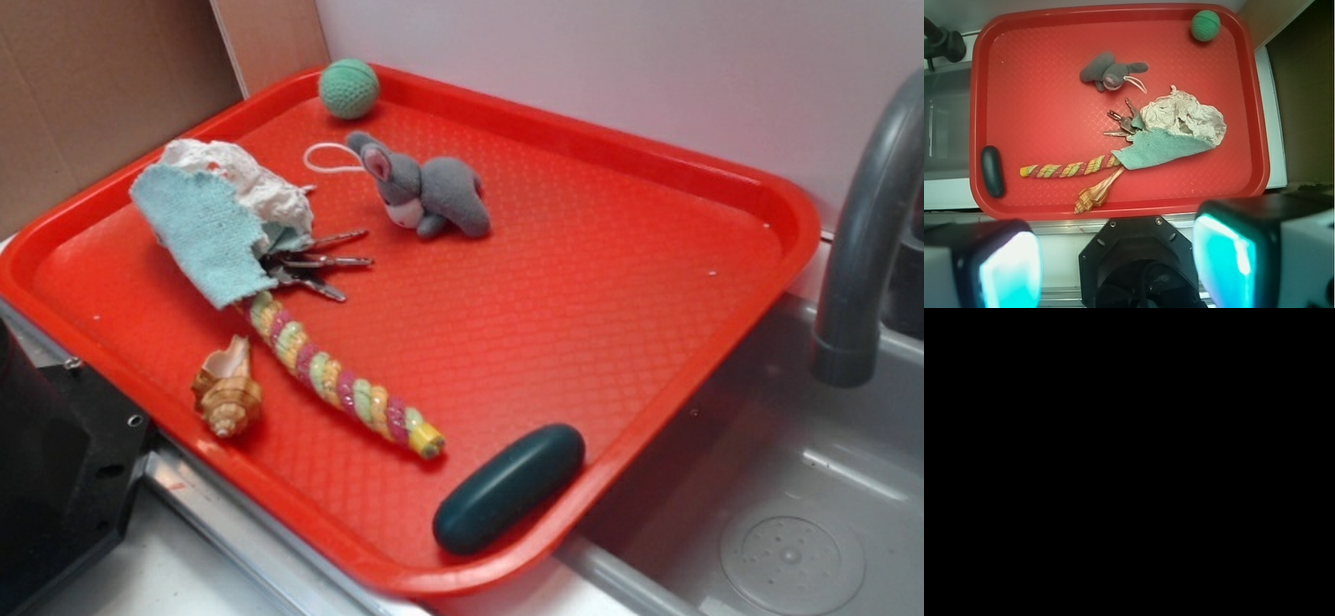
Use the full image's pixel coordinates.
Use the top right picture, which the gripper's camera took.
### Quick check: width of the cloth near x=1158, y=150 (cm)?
4.8 cm.

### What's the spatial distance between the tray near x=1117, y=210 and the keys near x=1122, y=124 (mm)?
119 mm.

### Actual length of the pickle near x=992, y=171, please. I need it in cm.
7.0 cm.

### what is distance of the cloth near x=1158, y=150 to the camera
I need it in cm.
28.5 cm.

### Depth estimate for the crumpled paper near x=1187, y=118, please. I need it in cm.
28.8 cm.

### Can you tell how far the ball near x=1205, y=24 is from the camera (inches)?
11.5 in.

